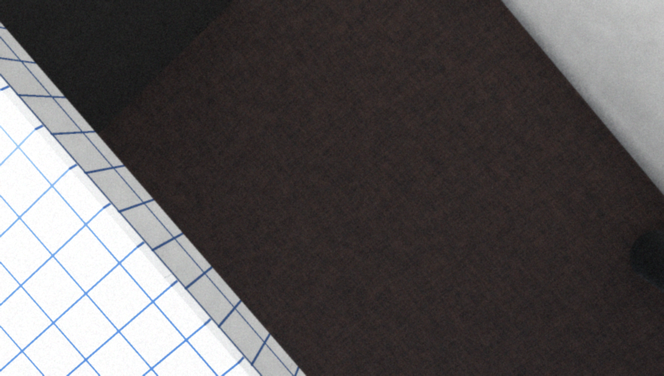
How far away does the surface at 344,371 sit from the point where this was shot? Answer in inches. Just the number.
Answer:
38.5
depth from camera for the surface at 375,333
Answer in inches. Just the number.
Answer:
37.8
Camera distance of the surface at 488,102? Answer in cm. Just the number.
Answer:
87.7
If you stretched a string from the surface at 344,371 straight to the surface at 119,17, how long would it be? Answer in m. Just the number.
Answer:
0.709
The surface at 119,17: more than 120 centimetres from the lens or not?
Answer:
no
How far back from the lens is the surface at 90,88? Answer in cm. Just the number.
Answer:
80.0
